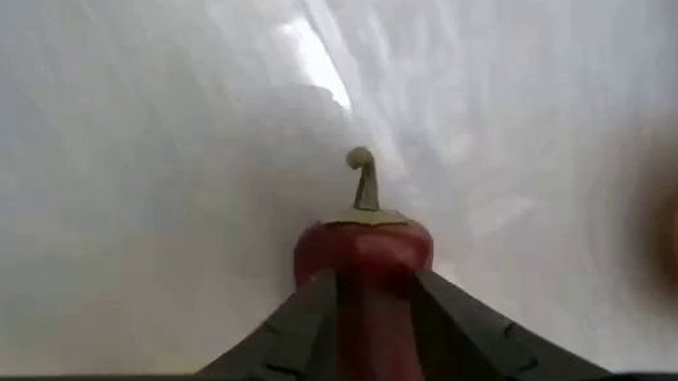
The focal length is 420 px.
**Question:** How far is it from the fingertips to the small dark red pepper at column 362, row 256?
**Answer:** 13 millimeters

